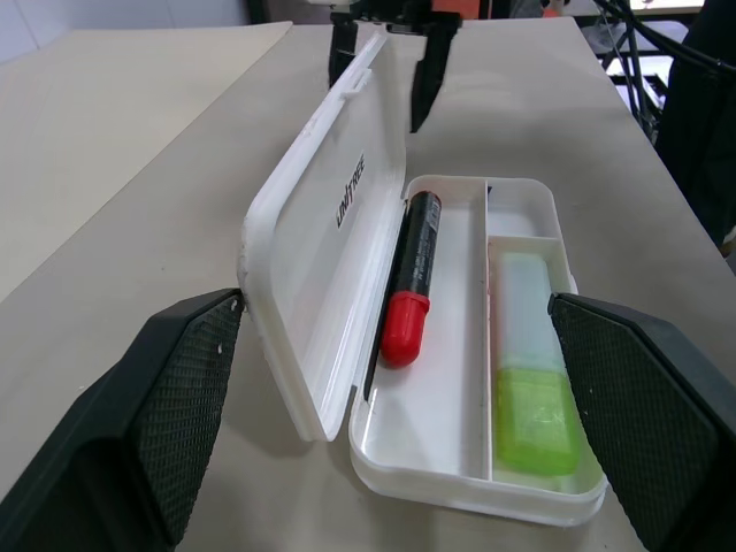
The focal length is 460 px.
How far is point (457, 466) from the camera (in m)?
0.152
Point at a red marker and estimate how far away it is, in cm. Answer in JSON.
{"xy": [407, 311], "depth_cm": 18.8}
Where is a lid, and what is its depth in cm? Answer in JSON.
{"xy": [323, 219], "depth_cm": 15.1}
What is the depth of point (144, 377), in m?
0.063
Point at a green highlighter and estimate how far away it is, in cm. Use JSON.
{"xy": [537, 424], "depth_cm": 15.5}
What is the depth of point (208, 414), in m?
0.080
